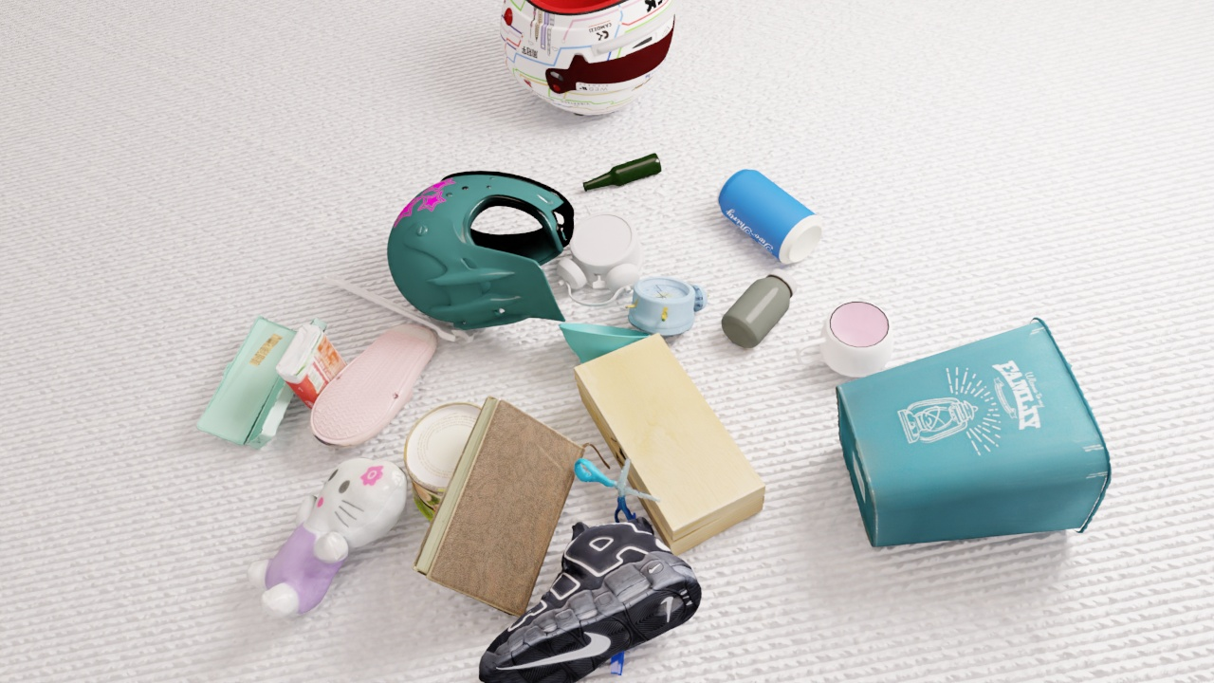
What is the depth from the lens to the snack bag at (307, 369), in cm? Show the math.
Edges: (325, 323), (281, 378)
Physical span across the view ~ 9.3 cm
Span in the image = sqrt((325 - 281)**2 + (378 - 323)**2) = 70 px
Focal length ~ 870 px
Depth = focal length * physical span / span in the image = 870 * 9.3 / 70 = 115.6 cm
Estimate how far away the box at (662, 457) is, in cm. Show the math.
Edges: (617, 349), (724, 530)
Physical span across the view ~ 25.1 cm
Span in the image = sqrt((724 - 617)**2 + (530 - 349)**2) = 210 px
Depth = focal length * physical span / span in the image = 870 * 25.1 / 210 = 104.0 cm
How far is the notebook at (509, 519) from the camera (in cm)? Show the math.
Edges: (537, 419), (463, 594)
Physical span across the view ~ 21.6 cm
Span in the image = sqrt((537 - 463)**2 + (594 - 419)**2) = 190 px
Depth = focal length * physical span / span in the image = 870 * 21.6 / 190 = 98.9 cm
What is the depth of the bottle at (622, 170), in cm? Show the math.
Edges: (583, 187), (660, 162)
Physical span across the view ~ 12.5 cm
Span in the image = sqrt((660 - 583)**2 + (187 - 162)**2) = 81 px
Depth = focal length * physical span / span in the image = 870 * 12.5 / 81 = 134.3 cm
